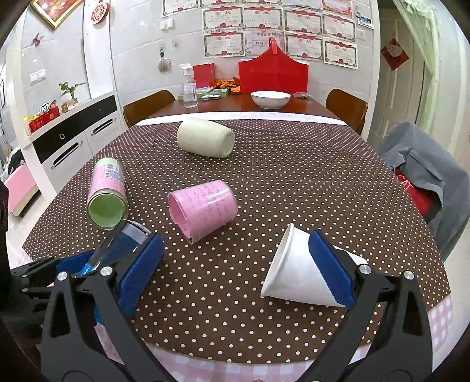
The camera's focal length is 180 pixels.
**Would carrying the white bowl seen at x=268, y=100 to the plain pink cup seen at x=199, y=208 move it farther from the camera or closer to the camera?**
closer

**Is the white cup seen at x=208, y=138 positioned nearer to the camera than the white bowl seen at x=268, y=100, or farther away from it? Answer with closer or farther.**
closer

**Does the white cup seen at x=208, y=138 measure more than 5.7 cm in width? Write 1 for yes and 0 for no.**
1

**Is the gripper opening of 10 cm wide enough to fit around the plain pink cup seen at x=199, y=208? Write 1 for yes and 0 for no.**
1

**Looking at the frame, which way is the plain pink cup seen at x=199, y=208 from the white bowl seen at x=268, y=100, up or down?**
down

**To drag the plain pink cup seen at x=199, y=208 across to the white cup seen at x=208, y=138, does it go up or down in the image?**
up

